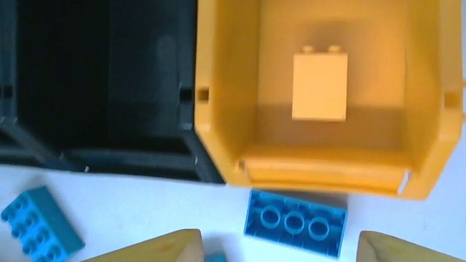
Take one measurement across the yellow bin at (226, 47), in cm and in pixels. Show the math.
Actual size ≈ 12.0 cm
Edge pixels: (196, 53), (461, 59)
Size in the image = sqrt((461 - 196)^2 + (59 - 53)^2) = 265 px
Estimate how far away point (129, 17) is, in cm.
25.9
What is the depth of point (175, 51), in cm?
25.3
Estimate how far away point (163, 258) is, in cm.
7.3
